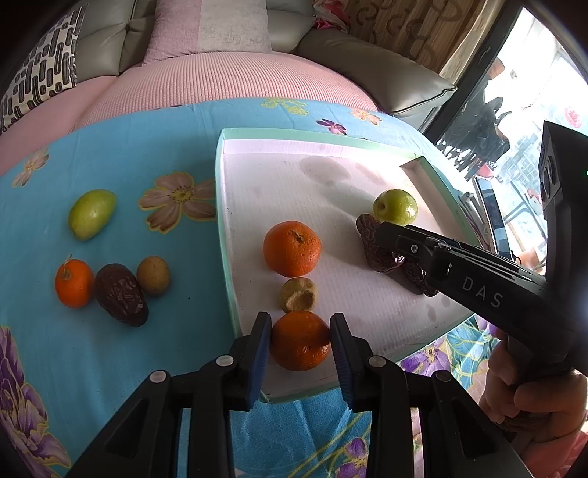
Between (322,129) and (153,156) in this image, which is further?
(322,129)

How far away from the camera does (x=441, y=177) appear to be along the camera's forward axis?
334 mm

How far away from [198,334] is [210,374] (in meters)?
0.070

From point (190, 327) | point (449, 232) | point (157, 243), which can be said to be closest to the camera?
point (190, 327)

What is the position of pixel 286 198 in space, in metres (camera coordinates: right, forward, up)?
(-0.011, 0.199, 0.055)

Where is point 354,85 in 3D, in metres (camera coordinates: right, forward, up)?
(0.156, 0.474, 0.480)

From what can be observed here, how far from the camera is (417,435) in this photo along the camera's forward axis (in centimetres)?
12.4

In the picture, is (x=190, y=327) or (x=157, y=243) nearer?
(x=190, y=327)

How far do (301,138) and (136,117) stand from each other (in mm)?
242

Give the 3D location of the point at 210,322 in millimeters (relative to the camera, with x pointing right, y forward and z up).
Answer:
(-57, 135, -41)

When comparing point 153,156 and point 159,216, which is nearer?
point 159,216

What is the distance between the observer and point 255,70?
0.359m

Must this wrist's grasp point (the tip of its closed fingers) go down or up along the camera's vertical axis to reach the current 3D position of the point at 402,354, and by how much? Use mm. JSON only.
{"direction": "down", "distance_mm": 34}

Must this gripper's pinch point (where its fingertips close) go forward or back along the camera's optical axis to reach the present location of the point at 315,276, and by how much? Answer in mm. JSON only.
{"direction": "forward", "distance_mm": 39}

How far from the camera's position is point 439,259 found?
0.082 metres

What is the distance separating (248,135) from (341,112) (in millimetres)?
240

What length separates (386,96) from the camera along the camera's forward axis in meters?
0.460

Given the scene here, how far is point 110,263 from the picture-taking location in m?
0.130

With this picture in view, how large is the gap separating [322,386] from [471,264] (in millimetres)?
98

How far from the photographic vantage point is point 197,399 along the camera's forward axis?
55 mm

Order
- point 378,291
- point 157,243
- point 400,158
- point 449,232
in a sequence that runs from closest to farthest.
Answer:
1. point 157,243
2. point 378,291
3. point 449,232
4. point 400,158

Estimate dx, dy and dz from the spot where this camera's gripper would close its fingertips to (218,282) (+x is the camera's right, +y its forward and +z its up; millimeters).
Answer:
(-55, 19, 19)

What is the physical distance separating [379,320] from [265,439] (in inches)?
4.80

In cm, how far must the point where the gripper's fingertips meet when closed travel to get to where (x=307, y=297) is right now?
1.6

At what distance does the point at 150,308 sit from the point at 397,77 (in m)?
0.732

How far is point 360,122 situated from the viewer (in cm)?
34.3

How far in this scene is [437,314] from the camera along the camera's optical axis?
0.186 meters
